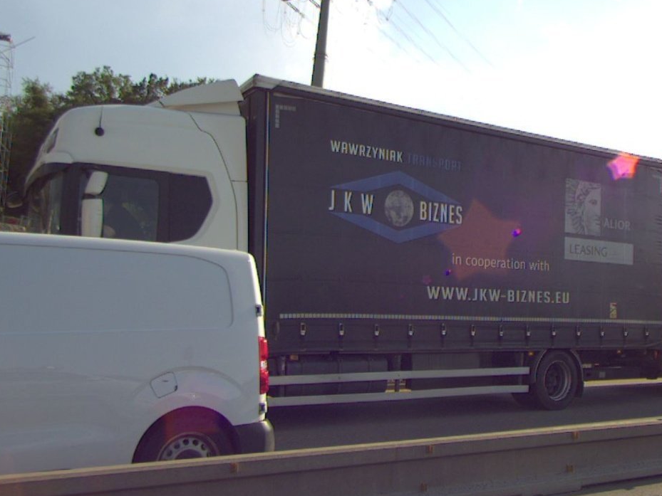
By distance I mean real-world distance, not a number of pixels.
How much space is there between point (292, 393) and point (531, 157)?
21.4 feet

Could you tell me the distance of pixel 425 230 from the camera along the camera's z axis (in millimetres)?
9355

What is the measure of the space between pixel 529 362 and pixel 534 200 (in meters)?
2.35

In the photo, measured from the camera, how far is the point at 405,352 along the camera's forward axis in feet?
31.7

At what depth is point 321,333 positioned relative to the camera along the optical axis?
852 cm

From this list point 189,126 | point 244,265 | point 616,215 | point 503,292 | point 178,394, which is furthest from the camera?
point 616,215

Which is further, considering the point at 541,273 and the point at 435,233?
the point at 541,273

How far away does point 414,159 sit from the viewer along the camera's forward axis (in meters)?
9.36

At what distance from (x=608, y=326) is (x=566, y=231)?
175cm

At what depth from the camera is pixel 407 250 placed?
30.8 feet

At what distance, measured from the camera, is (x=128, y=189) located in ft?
30.7

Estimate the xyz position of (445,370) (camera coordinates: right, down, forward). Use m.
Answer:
(1.57, 1.62, 9.48)

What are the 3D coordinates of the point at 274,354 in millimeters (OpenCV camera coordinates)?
(-420, 770, 5240)

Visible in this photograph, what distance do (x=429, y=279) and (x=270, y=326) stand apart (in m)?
4.46

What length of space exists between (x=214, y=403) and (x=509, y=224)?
622cm

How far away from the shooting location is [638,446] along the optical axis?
20.4 ft

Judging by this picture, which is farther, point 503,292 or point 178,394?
point 503,292

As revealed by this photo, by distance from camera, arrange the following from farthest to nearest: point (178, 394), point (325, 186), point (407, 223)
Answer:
1. point (407, 223)
2. point (325, 186)
3. point (178, 394)

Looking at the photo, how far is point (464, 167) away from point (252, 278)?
17.2 feet

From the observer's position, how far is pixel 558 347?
10.6 metres

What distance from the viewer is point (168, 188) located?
7.88 m

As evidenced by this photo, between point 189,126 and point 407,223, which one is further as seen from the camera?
point 407,223

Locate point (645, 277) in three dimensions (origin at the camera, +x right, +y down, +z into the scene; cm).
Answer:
(534, 49, 1160)
